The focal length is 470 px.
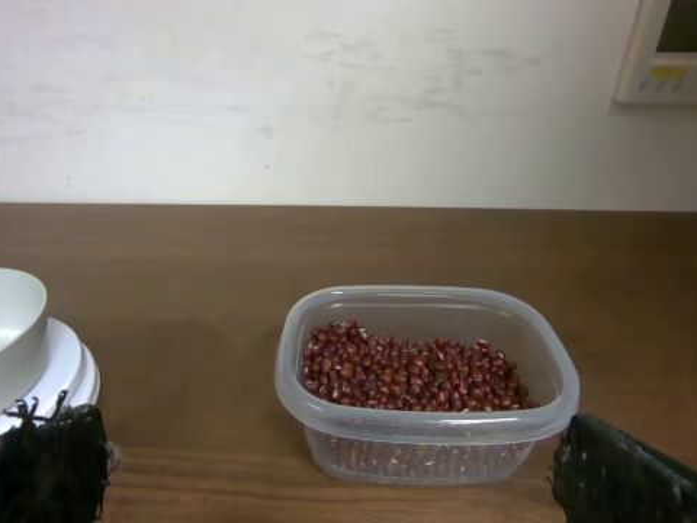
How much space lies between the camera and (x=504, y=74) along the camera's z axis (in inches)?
21.74

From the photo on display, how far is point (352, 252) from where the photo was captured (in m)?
0.524

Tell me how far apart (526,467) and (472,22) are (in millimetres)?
458

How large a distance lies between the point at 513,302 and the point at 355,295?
0.103 meters

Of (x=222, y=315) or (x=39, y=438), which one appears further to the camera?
(x=222, y=315)

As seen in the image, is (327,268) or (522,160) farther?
(522,160)

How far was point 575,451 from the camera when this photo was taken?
9.1 cm

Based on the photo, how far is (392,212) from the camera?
618mm

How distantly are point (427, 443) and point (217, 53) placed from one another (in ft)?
1.611

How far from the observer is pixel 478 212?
62.3 centimetres

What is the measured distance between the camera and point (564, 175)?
2.012ft

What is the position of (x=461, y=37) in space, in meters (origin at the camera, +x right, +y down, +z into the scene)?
(0.127, -0.253, 0.531)

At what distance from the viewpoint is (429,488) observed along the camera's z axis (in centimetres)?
27.2

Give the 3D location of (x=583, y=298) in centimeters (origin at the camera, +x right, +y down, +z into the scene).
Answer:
(22.3, 3.5, 45.2)

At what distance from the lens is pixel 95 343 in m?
0.376

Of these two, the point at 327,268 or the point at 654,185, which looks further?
the point at 654,185

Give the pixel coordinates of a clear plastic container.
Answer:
[427, 435]

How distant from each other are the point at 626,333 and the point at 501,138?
28.7 cm
